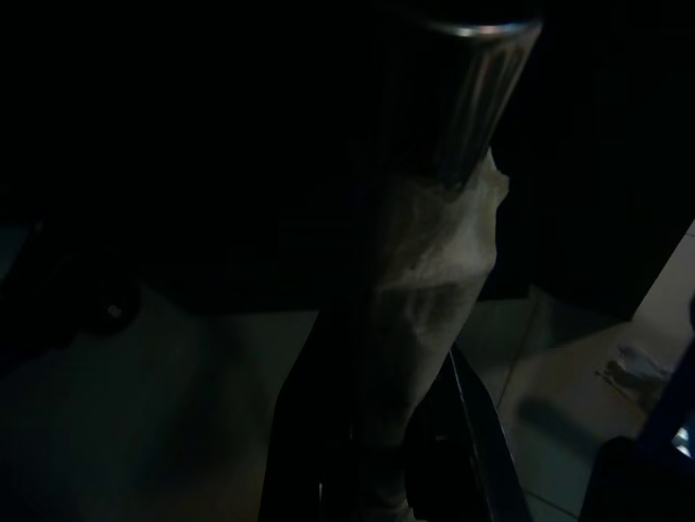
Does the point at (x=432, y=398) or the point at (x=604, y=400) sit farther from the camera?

point at (x=604, y=400)

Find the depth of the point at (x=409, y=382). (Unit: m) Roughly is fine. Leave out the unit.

0.06

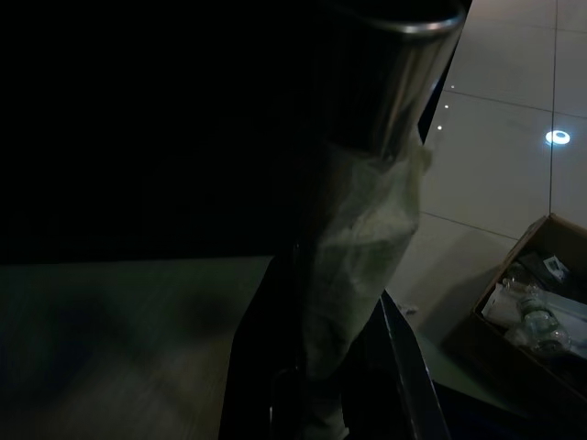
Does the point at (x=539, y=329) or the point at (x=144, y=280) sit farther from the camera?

point at (x=144, y=280)

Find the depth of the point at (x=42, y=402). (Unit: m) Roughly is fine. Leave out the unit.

0.78

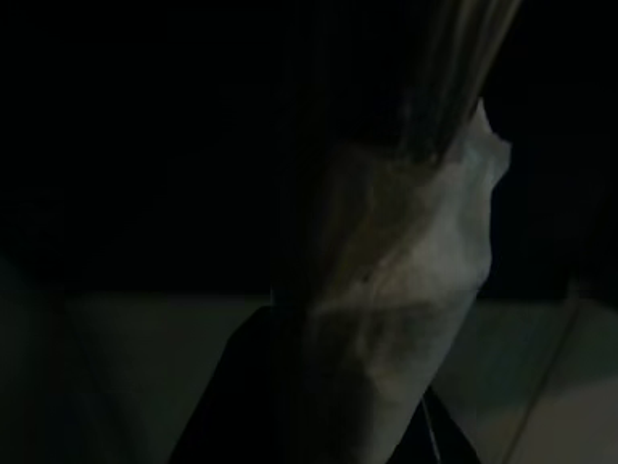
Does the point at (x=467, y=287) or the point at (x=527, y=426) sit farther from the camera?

point at (x=527, y=426)

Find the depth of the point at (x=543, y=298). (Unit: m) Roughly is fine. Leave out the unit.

0.82

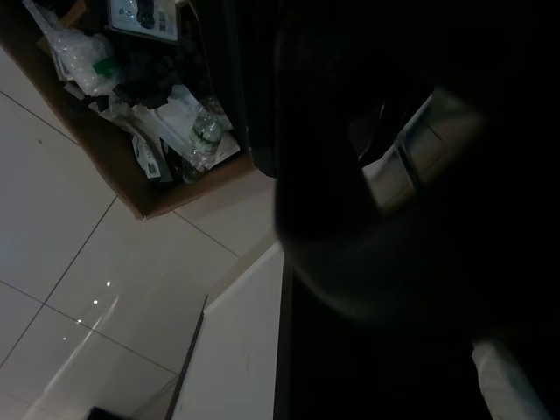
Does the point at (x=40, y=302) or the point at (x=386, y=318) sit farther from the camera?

point at (x=40, y=302)

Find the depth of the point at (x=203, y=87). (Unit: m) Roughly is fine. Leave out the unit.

0.58

